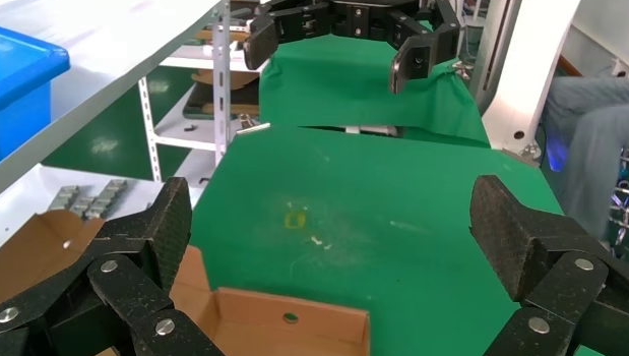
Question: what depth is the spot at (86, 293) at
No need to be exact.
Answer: Around 0.1 m

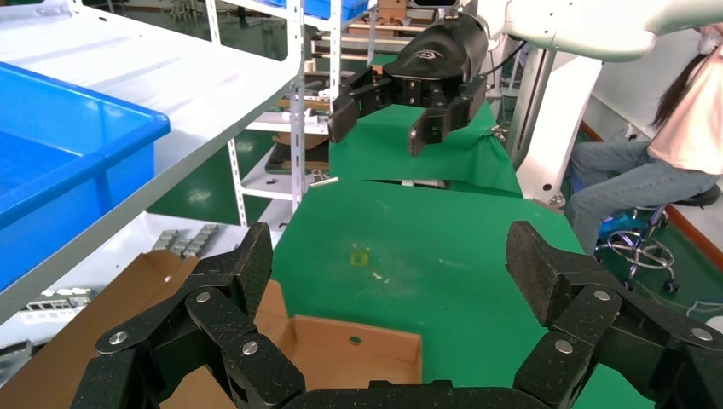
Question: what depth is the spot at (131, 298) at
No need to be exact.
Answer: Around 0.4 m

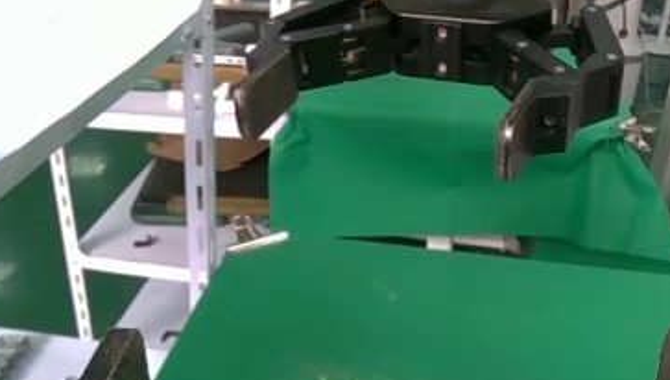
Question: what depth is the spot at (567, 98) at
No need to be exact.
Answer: Around 0.3 m

